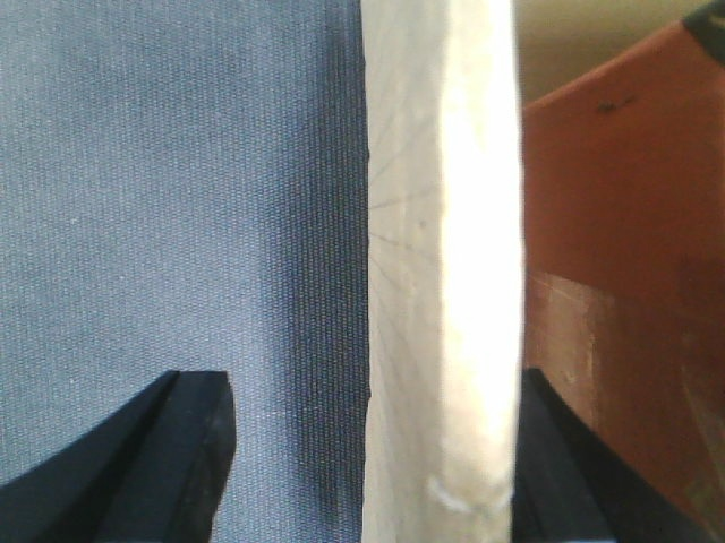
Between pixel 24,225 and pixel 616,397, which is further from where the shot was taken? pixel 24,225
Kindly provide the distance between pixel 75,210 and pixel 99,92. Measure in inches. 2
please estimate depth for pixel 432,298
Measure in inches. 3
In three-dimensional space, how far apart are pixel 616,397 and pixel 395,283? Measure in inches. 4
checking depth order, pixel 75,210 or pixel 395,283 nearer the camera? pixel 395,283
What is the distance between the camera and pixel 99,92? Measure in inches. 9
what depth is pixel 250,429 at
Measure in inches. 10
